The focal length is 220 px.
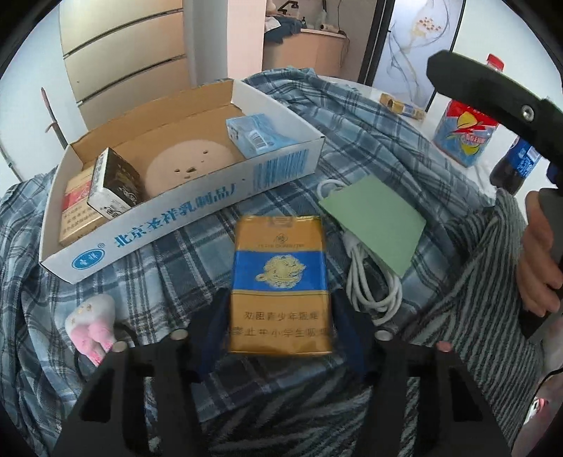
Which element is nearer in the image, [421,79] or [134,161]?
[134,161]

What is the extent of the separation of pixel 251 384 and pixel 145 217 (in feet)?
0.379

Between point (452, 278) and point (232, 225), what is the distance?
0.581ft

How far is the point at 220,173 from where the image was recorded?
129mm

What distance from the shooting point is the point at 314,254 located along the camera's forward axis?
0.377ft

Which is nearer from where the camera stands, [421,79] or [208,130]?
[208,130]

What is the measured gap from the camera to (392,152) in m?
0.210

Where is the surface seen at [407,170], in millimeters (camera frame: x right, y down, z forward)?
(142, -75, 204)

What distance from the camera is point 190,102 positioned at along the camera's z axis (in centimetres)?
22.4

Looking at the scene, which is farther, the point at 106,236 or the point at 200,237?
the point at 200,237

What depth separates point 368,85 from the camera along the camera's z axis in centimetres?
149.3

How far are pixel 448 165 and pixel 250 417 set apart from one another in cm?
32.0

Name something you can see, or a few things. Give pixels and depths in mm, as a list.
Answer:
- tan disc (192, 167): 162 mm
- blue tissue pack (259, 135): 169 mm

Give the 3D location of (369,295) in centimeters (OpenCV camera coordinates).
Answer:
(5.6, 3.7, 12.8)

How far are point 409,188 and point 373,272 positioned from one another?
9.9cm

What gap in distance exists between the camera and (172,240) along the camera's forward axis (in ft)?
0.470

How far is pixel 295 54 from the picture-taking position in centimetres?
103.4

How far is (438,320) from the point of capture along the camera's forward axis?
0.329 ft
